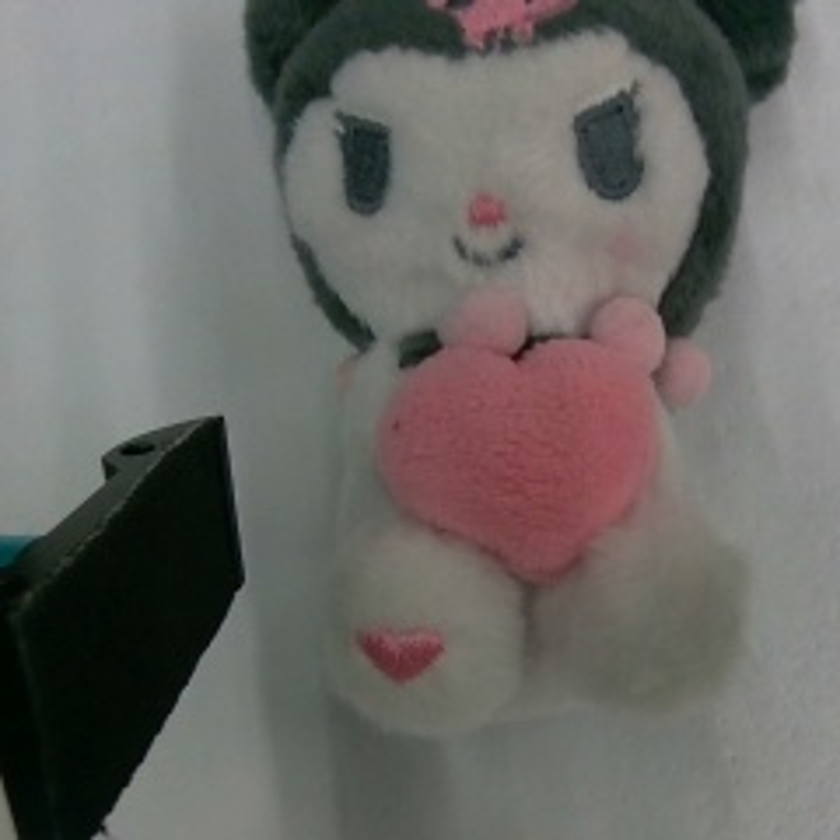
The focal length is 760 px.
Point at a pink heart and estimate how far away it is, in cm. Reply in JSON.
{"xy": [519, 453], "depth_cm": 7.5}
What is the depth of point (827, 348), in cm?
13.2
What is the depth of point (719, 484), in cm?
12.8
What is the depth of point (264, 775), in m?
0.120
